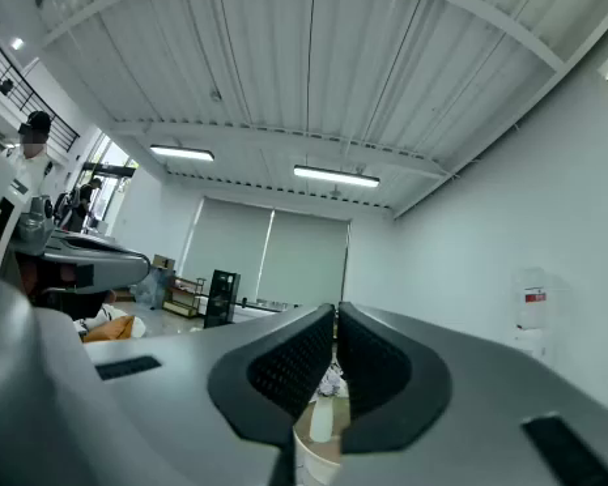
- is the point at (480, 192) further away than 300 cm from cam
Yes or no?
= no
